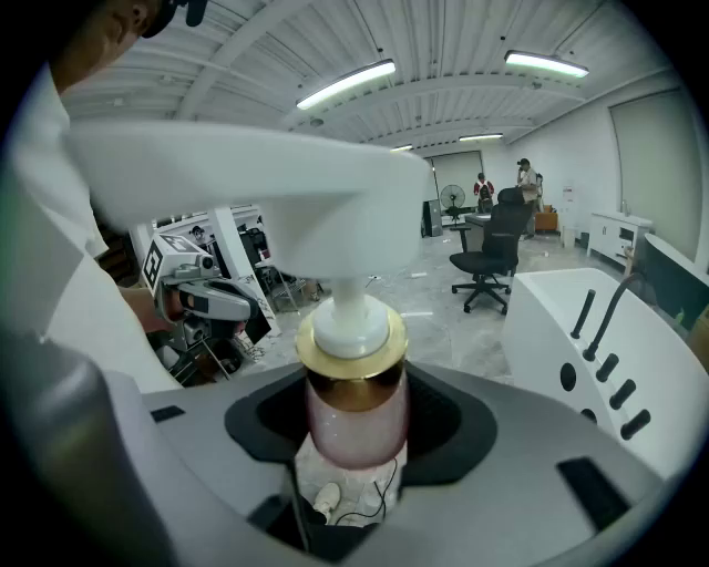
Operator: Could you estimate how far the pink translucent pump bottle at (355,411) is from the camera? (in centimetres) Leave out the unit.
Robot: 6.2
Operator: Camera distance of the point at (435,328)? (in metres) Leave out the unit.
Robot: 1.390
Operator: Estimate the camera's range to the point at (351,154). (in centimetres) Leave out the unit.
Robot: 3.9
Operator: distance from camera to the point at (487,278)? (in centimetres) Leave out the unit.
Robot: 156.8
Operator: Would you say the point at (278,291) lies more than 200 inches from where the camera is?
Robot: No.
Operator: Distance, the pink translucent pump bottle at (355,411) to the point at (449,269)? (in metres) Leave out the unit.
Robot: 2.696
